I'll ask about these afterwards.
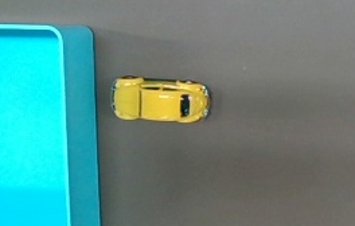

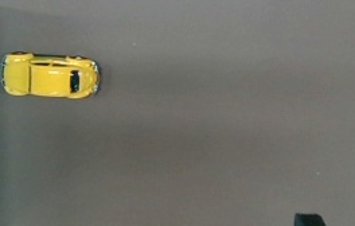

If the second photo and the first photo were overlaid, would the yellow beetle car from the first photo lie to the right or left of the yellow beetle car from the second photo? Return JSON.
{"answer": "right"}
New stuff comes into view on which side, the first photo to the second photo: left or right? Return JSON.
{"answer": "right"}
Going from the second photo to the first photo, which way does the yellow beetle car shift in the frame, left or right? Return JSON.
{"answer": "right"}
